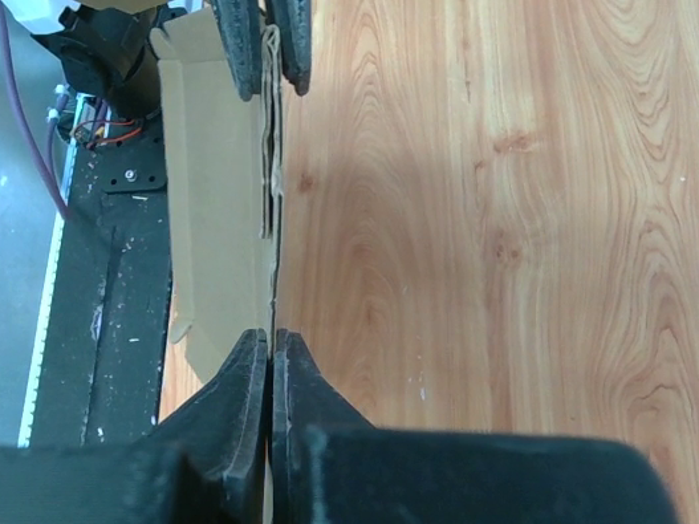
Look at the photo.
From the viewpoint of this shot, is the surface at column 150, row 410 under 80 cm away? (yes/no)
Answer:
Yes
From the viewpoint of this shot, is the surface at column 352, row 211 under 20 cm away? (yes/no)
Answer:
No
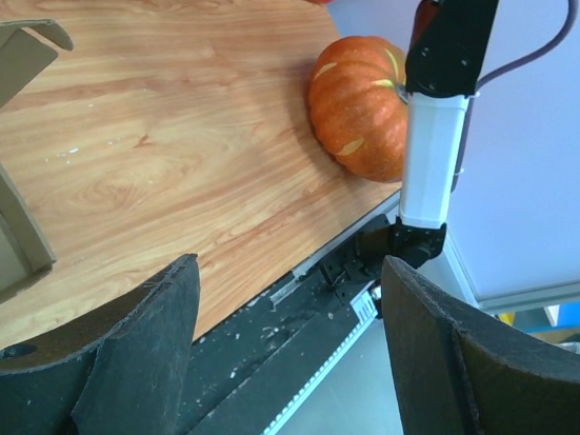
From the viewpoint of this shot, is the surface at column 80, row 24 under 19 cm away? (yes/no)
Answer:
No
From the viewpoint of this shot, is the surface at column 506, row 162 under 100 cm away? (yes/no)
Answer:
Yes
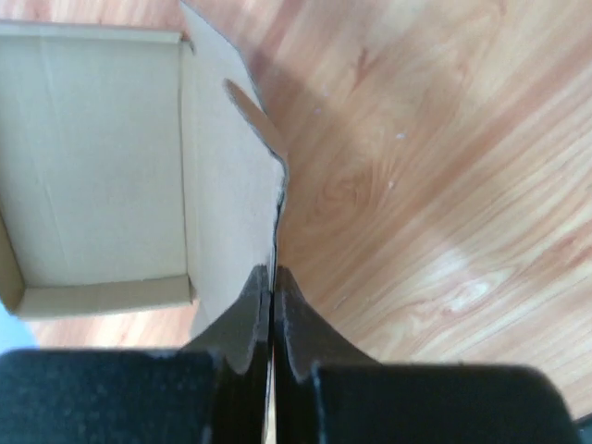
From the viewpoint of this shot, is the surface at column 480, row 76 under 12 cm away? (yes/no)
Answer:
No
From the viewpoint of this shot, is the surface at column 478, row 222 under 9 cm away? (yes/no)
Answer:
No
